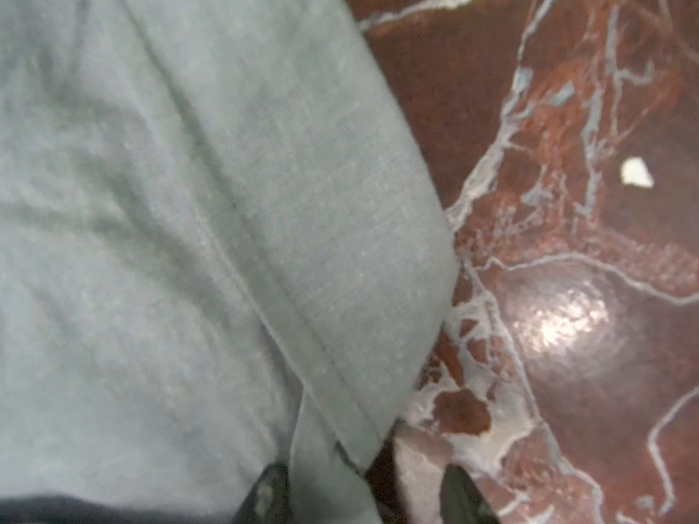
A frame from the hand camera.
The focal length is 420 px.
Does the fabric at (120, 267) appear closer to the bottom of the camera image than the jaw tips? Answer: nope
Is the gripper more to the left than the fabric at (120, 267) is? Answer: nope
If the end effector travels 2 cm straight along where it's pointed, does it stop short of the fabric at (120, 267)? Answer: nope
